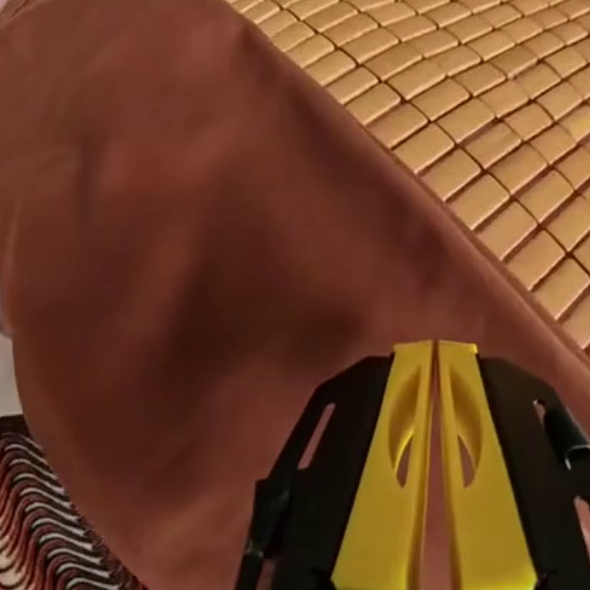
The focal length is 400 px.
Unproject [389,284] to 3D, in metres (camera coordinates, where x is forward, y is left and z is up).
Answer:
(0.199, -0.047, 0.006)

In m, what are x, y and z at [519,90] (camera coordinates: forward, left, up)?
(0.242, -0.148, 0.156)

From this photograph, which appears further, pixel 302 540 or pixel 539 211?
pixel 539 211

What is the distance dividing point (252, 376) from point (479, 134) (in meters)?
0.203

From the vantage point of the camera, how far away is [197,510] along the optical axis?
19.9 centimetres

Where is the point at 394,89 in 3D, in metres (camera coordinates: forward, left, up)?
(0.257, -0.059, 0.144)

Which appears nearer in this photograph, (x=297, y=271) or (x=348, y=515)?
(x=348, y=515)

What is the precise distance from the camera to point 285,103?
0.761 feet

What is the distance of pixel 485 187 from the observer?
0.735 feet

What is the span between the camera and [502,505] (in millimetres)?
59

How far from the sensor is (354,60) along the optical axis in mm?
273

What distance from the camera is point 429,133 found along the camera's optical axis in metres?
0.241

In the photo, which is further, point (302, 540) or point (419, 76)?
point (419, 76)

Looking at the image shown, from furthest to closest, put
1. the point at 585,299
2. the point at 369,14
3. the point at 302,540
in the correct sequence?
the point at 369,14 > the point at 585,299 > the point at 302,540

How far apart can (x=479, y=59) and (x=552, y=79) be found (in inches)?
2.29

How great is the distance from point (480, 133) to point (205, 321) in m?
0.204

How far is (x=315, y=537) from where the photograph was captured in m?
0.064

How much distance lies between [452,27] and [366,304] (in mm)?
245

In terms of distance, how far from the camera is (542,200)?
0.215 metres

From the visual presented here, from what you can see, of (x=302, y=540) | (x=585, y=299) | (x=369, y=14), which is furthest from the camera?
(x=369, y=14)

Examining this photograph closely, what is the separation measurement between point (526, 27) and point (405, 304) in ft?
0.893

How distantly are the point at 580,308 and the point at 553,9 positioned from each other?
28.9 centimetres

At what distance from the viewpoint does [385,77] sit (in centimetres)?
26.1
